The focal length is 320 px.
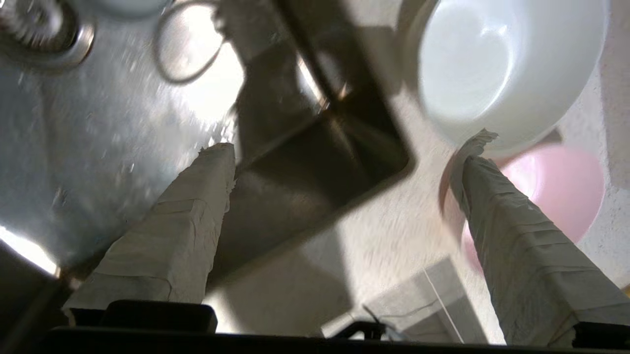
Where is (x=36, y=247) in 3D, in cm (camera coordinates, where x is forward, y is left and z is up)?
(44.2, 39.3, -9.8)

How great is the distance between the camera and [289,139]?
0.433 m

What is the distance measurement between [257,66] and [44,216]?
356mm

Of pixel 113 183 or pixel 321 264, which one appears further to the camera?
pixel 113 183

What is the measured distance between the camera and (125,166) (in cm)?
41.9

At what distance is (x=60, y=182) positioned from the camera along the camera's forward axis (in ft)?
1.366

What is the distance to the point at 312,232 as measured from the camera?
27.4 centimetres

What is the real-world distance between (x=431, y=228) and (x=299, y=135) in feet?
0.714

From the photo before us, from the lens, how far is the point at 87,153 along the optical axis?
1.335ft

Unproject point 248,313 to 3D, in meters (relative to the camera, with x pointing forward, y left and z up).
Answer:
(0.289, 0.062, -0.124)

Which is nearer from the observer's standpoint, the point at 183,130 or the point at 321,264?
the point at 321,264

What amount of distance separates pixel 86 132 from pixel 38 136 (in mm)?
58

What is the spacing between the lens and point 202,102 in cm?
40.6

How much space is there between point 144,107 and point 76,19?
11.3 centimetres

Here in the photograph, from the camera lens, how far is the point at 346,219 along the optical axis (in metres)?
0.271

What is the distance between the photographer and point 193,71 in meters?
0.392

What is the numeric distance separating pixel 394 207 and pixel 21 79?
44.4 cm

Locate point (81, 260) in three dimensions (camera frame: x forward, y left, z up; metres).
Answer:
(0.453, 0.338, -0.119)

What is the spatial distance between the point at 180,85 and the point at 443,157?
0.321m

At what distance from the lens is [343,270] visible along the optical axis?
289mm

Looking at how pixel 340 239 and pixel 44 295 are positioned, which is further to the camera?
pixel 44 295
